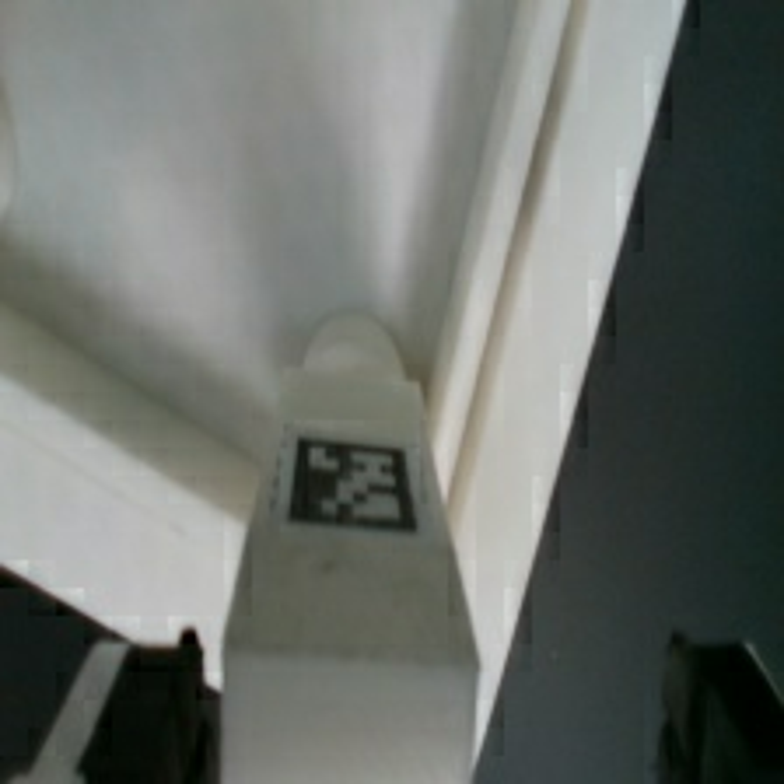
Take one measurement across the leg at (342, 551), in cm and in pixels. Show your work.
Actual span ≈ 2.9 cm
Endpoints: (246, 551), (453, 551)
Span in pixels = 453 - 246 = 207 px
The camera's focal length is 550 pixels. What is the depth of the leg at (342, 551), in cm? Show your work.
Depth = focal length * actual span / span in pixels = 550 * 2.9 / 207 = 7.7 cm
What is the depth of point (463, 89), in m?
0.15
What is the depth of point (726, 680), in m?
0.07
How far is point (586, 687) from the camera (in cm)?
18.0
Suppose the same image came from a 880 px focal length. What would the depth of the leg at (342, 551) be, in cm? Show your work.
Depth = focal length * actual span / span in pixels = 880 * 2.9 / 207 = 12.3 cm
